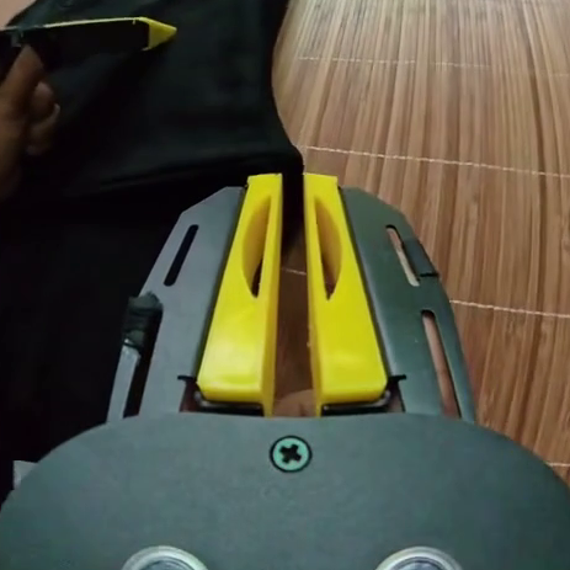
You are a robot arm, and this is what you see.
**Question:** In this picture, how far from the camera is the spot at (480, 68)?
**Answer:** 0.251 m.

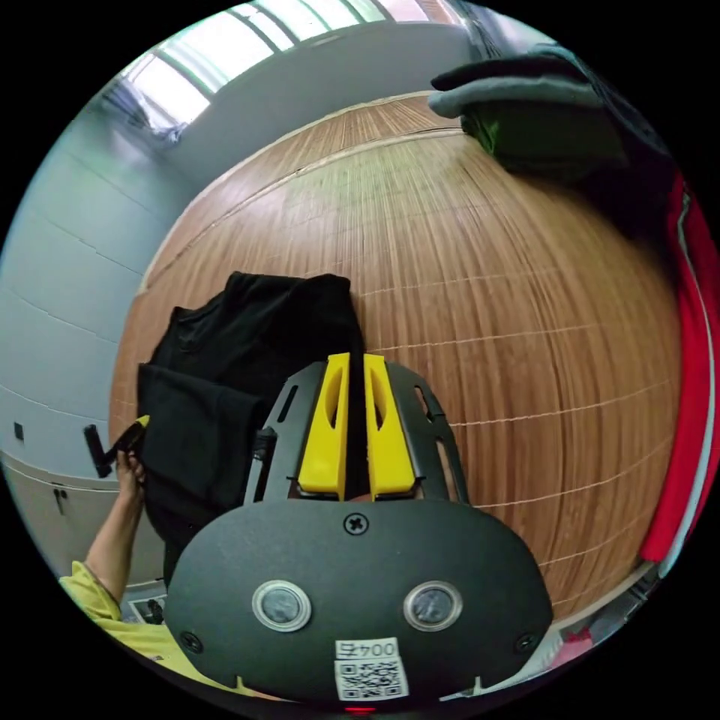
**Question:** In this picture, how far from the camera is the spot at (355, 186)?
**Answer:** 0.436 m.

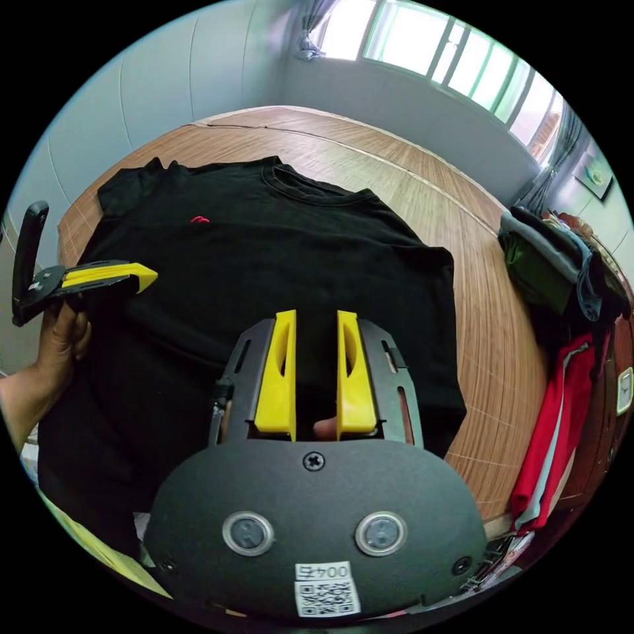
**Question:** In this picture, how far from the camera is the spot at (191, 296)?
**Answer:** 0.280 m.

